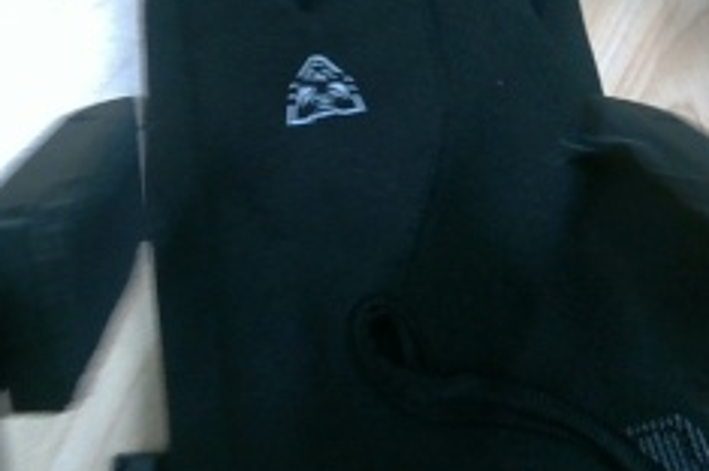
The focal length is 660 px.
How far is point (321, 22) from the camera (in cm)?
14.0
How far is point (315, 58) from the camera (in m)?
0.135
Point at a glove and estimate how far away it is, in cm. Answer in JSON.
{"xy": [417, 366], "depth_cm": 10.7}
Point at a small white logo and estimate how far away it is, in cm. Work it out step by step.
Position in the image: (324, 98)
Edges: (288, 94), (350, 81)
Size in pixels = sqrt((350 - 288)^2 + (94 - 81)^2) = 63 px
True size: about 1.3 cm
Distance = focal length * true size / size in pixels = 660 * 1.3 / 63 = 13.6 cm
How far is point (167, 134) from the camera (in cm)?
12.4
